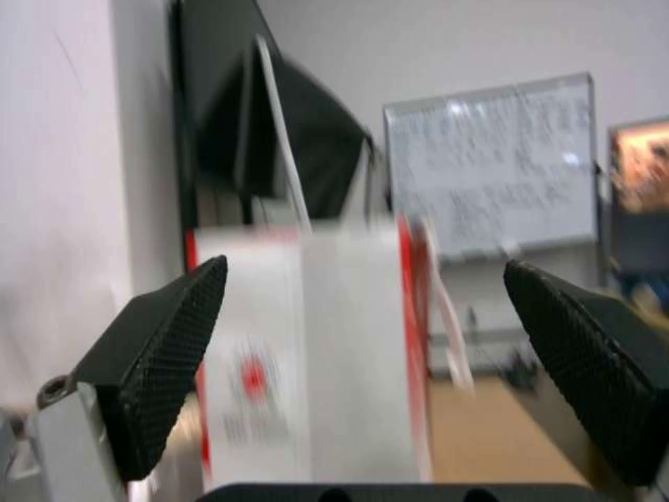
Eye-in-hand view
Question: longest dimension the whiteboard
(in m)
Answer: 1.43 meters

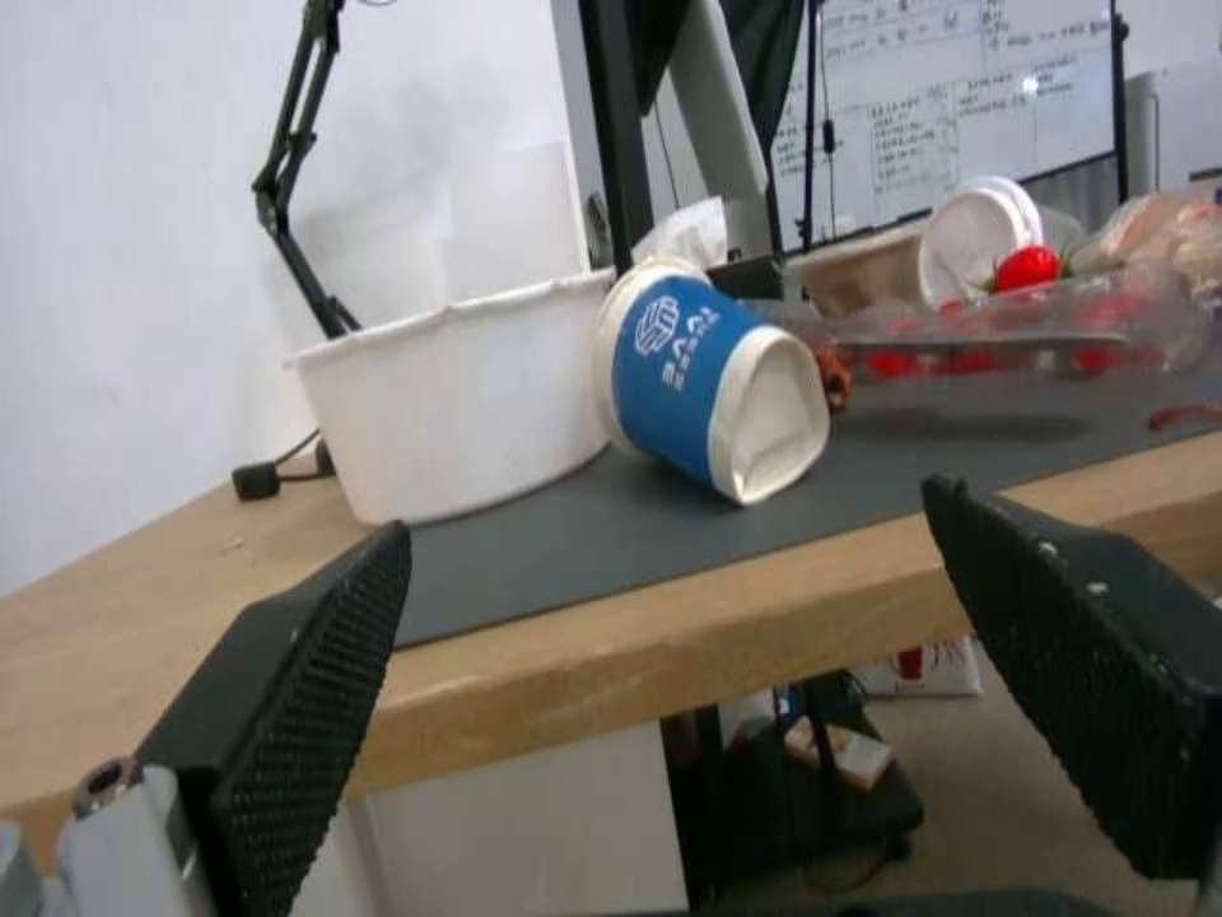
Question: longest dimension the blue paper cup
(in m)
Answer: 0.13 meters

